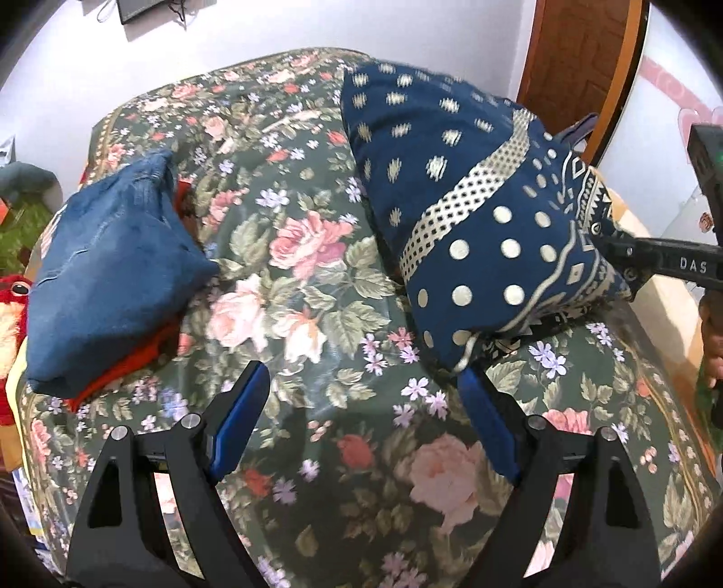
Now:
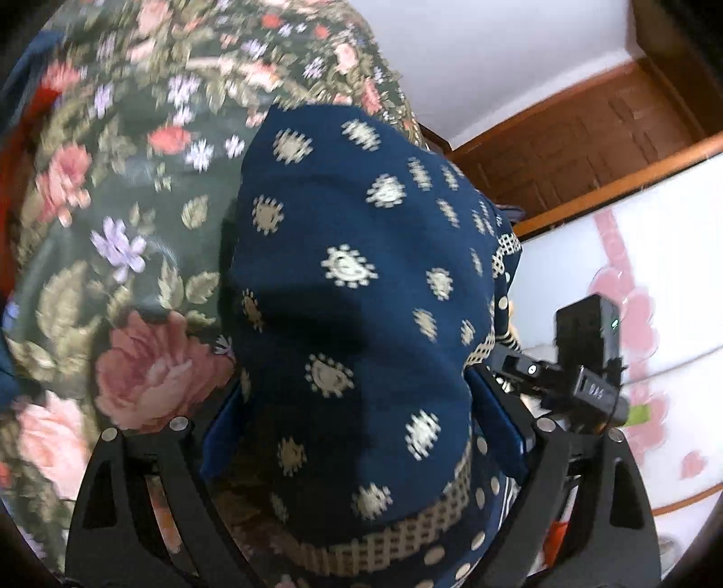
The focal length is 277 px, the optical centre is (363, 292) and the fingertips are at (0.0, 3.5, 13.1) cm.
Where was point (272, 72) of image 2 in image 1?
[313, 110]
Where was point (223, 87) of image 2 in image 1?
[290, 127]
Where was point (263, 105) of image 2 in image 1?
[317, 123]
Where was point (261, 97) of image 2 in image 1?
[314, 121]
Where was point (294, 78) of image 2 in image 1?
[327, 106]
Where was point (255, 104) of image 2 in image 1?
[312, 125]
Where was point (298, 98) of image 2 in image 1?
[334, 112]
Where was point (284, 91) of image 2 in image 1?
[325, 113]
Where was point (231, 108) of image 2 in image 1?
[302, 132]
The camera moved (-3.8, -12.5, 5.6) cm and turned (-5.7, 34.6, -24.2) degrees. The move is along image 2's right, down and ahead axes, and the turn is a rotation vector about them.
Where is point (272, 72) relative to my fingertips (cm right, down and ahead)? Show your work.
In image 1: (313, 110)
Lens distortion: large, but it has little effect on this depth
Corrected for the turn = (313, 110) rotated by (5.7, -34.6, 24.2) degrees = (216, -36)
Disparity in y = -36 - 72 = -108 px
Pixels from centre = -36 - 292 = -328 px
Depth = (focal length · move down - pixels from centre · move ahead) / disparity = (277 · (-12.5) - (-328) · 5.6) / (-108) = (-3462.5 - (-1836.8)) / (-108) = -1625.7 / (-108) = 15.1 cm
Right of the camera ≈ -6.8 cm
Down from the camera ≈ -16.4 cm
From the fingertips = (right, down, depth) - fingertips = (-6.8, -16.4, 15.1) - (0.0, 3.5, 13.1) = (-6.8, -19.9, 2.0) cm
Between the fingers? no
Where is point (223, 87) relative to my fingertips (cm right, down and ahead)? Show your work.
In image 1: (290, 127)
Lens distortion: large, but it has little effect on this depth
Corrected for the turn = (290, 127) rotated by (5.7, -34.6, 24.2) degrees = (171, -49)
Disparity in y = -49 - 87 = -136 px
Pixels from centre = -49 - 292 = -341 px
Depth = (focal length · move down - pixels from centre · move ahead) / disparity = (277 · (-12.5) - (-341) · 5.6) / (-136) = (-3462.5 - (-1909.6)) / (-136) = -1552.9 / (-136) = 11.4 cm
Right of the camera ≈ -8.2 cm
Down from the camera ≈ -12.0 cm
From the fingertips = (right, down, depth) - fingertips = (-8.2, -12.0, 11.4) - (0.0, 3.5, 13.1) = (-8.2, -15.5, -1.7) cm
Between the fingers? no
